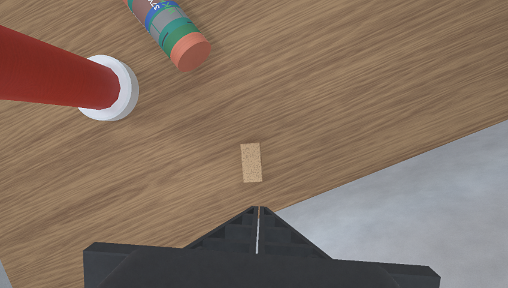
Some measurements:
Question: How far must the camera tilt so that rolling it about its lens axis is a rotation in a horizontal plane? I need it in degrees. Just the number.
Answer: 6

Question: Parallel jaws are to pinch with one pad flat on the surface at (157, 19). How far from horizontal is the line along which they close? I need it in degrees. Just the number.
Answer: 81

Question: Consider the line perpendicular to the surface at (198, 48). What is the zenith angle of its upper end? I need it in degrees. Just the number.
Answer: 90

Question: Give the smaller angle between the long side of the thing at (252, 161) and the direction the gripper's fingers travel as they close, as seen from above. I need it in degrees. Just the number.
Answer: 83

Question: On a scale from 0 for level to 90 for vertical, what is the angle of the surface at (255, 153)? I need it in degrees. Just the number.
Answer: 0

